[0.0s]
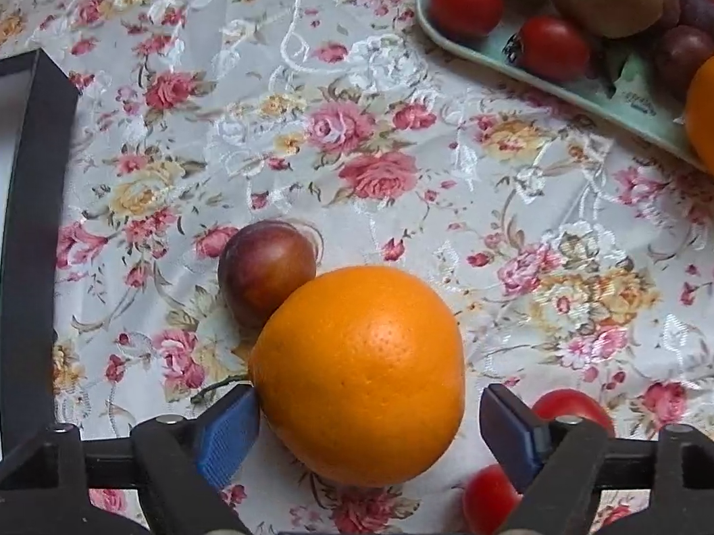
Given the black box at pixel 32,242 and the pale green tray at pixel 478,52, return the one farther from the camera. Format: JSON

{"answer": "pale green tray"}

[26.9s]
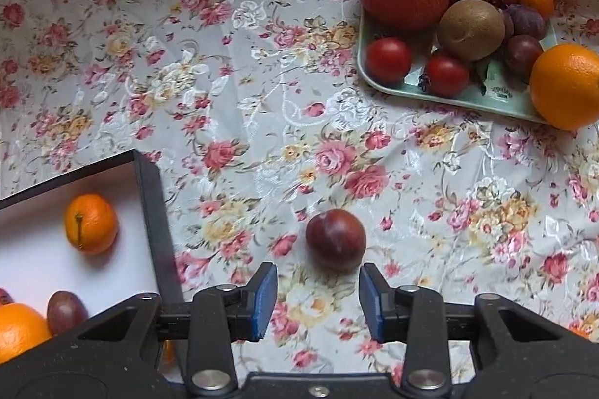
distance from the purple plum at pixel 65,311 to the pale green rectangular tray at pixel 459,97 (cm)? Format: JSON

{"answer_cm": 32.9}

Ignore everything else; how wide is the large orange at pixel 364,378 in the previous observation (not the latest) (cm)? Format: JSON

{"answer_cm": 6.2}

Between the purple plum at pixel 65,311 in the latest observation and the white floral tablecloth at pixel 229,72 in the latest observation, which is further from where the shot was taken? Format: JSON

{"answer": "white floral tablecloth"}

